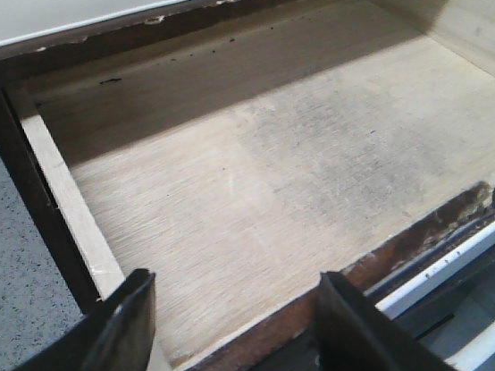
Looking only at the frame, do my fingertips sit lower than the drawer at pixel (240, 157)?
Yes.
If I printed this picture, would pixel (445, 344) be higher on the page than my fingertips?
No.
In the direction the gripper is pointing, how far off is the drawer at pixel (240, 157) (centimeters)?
15.9 cm.
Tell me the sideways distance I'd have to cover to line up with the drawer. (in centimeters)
0.4 cm to the right.
